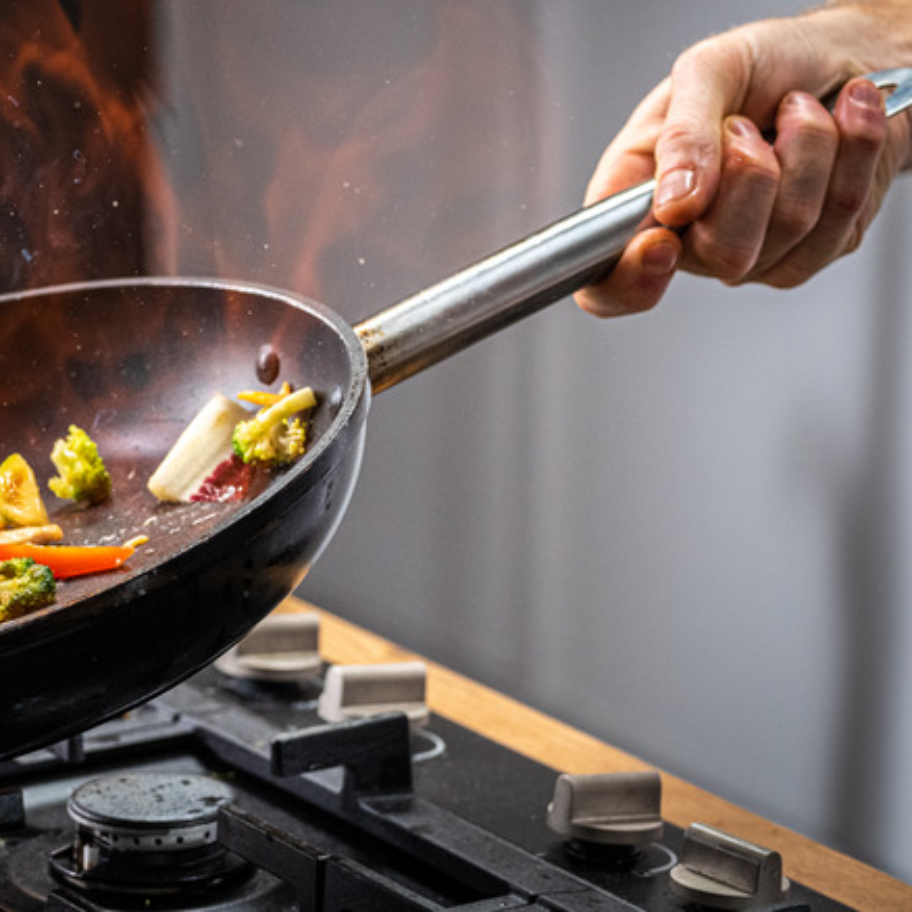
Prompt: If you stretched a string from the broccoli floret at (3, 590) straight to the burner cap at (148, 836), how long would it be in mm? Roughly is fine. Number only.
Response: 107

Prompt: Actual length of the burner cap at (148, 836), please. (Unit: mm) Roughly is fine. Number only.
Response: 66

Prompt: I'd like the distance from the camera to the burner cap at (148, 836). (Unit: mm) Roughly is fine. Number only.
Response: 904

